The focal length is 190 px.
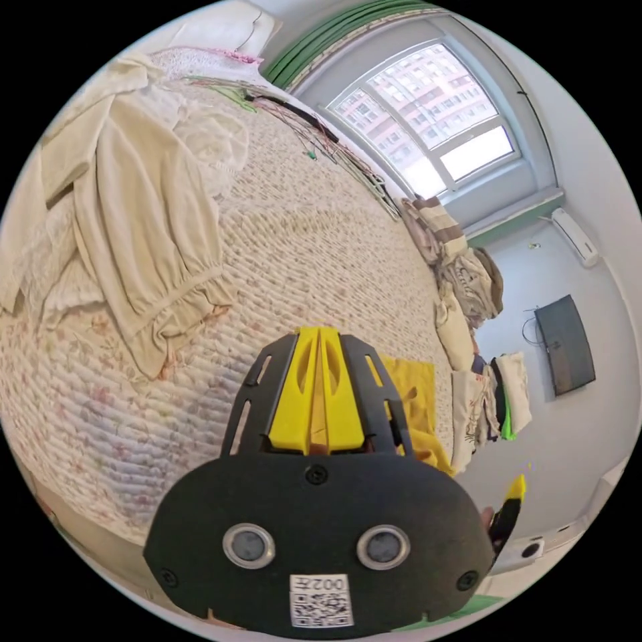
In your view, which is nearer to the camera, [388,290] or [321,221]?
[321,221]

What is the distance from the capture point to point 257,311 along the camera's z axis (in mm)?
200

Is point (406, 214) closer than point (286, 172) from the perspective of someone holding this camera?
No

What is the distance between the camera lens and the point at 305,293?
25.4 centimetres

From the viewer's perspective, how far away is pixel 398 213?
2.464ft

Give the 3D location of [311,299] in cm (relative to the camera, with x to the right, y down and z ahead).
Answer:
(-1.7, -3.8, 25.8)

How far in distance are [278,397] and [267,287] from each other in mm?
170

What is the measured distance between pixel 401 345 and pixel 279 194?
1.282 ft

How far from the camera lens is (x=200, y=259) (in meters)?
0.142

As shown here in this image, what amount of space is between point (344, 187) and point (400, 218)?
1.337 ft

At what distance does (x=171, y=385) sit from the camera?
0.405 ft

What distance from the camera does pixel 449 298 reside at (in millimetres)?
641

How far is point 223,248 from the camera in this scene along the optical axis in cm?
18.5

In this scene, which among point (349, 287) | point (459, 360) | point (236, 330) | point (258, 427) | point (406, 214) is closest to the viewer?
point (258, 427)

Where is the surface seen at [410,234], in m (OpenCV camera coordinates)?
(0.424, -0.460, 0.809)

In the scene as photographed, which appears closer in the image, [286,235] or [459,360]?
[286,235]

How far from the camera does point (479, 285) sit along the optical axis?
2.158 feet

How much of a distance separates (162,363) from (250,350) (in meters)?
0.084

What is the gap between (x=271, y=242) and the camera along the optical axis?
0.245 meters

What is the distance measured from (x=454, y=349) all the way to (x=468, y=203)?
2.581 m

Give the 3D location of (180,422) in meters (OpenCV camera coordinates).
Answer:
(-0.120, 0.079, 0.118)

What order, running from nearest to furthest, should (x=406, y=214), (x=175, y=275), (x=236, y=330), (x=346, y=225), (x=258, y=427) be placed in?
(x=258, y=427) < (x=175, y=275) < (x=236, y=330) < (x=346, y=225) < (x=406, y=214)

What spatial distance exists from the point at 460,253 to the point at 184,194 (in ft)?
3.530
